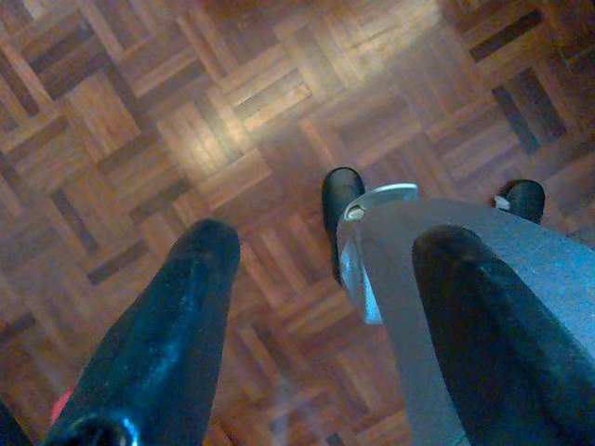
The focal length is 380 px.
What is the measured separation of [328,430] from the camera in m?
0.690

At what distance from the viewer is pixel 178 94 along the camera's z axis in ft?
2.058

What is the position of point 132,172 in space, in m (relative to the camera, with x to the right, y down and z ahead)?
(-0.284, -0.083, 0.645)

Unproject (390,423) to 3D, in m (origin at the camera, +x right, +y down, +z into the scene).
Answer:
(0.167, 0.369, 0.686)

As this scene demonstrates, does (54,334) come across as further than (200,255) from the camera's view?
Yes

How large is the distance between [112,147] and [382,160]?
0.457m

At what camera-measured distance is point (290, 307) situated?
2.185 ft

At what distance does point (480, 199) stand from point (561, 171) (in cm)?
14.1

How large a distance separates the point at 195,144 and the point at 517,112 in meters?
0.535

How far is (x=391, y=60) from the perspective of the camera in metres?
0.614

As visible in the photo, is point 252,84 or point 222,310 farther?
point 252,84

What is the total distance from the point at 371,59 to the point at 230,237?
0.598 metres

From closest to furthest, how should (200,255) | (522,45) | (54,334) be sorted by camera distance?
(200,255) → (522,45) → (54,334)

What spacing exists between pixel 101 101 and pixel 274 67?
0.295 m

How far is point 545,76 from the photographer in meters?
0.610

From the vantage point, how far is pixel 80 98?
633mm

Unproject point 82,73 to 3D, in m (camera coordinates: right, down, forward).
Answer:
(-0.360, -0.246, 0.628)

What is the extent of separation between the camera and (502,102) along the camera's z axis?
0.617 m

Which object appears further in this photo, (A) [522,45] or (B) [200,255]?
(A) [522,45]

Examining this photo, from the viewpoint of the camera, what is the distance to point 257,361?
68.0 centimetres

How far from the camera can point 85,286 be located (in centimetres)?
67.2

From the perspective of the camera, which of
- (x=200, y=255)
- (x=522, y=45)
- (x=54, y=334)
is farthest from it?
(x=54, y=334)

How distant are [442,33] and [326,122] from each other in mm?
233
